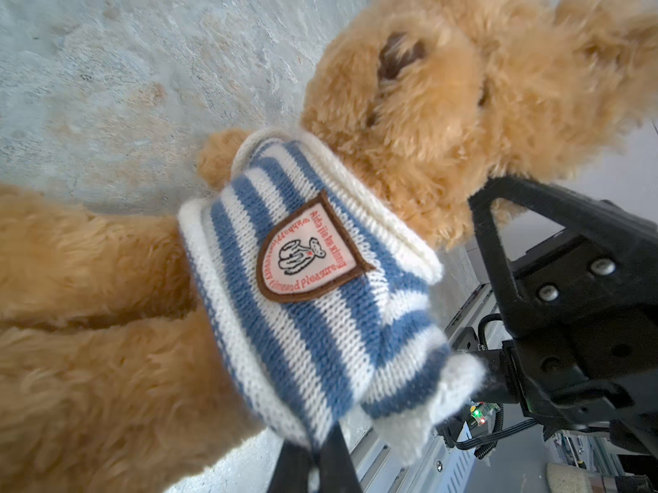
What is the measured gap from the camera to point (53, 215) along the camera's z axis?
0.105 metres

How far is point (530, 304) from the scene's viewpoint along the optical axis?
5.49 inches

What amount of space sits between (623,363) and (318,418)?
132 millimetres

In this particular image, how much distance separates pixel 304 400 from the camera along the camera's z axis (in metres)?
0.074

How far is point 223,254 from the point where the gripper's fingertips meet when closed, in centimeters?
6.2

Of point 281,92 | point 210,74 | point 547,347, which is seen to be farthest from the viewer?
point 281,92

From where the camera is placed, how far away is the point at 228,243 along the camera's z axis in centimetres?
9.9

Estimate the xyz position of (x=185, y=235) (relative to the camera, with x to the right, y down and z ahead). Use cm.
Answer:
(-5.5, -0.4, 10.1)

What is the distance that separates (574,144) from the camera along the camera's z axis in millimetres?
127

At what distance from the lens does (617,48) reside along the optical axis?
0.119 metres

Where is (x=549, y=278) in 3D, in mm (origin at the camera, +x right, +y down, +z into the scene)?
(106, 15, 139)

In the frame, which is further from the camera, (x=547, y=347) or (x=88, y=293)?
(x=547, y=347)

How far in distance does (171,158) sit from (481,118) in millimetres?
204

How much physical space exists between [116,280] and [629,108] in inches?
8.80

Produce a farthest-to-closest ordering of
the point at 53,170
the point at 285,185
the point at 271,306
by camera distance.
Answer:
1. the point at 53,170
2. the point at 285,185
3. the point at 271,306

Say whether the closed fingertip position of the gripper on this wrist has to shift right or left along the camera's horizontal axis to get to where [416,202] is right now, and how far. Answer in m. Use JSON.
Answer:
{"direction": "right", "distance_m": 0.044}

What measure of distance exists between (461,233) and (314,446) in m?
0.111

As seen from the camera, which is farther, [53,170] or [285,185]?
[53,170]

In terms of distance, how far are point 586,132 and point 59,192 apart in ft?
0.875

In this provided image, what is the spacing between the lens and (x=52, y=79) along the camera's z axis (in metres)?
0.169

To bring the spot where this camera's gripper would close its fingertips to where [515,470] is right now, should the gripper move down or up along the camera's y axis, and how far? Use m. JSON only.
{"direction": "down", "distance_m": 0.283}

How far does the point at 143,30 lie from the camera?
8.95 inches

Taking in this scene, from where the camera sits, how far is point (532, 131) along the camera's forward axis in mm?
124

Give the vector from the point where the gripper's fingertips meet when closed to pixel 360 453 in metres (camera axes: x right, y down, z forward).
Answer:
(0.035, 0.123, 0.156)

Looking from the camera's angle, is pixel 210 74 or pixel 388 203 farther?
pixel 210 74

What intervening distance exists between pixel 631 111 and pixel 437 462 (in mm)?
333

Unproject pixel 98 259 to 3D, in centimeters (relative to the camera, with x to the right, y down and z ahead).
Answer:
(-9.6, 0.5, 10.9)
